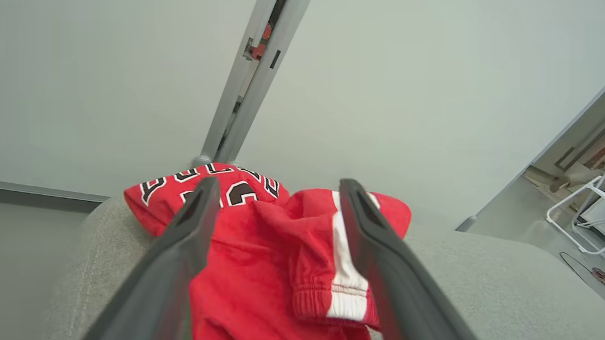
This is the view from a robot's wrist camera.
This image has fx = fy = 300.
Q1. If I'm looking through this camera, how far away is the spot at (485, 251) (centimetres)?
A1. 65.0 centimetres

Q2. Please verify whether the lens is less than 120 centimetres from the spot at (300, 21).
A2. Yes

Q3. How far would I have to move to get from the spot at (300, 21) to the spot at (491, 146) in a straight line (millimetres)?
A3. 723 millimetres

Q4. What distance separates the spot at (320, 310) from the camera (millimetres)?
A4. 174 millimetres

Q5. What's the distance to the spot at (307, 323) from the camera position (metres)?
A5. 0.198 metres

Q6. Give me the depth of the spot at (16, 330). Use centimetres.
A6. 42.2 centimetres

